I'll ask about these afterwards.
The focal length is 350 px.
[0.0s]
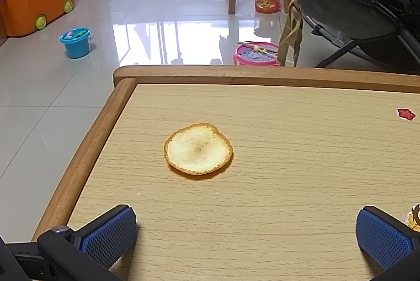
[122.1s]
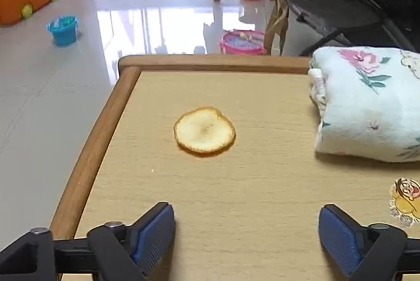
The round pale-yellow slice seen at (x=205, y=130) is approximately 1.7 inches in width.
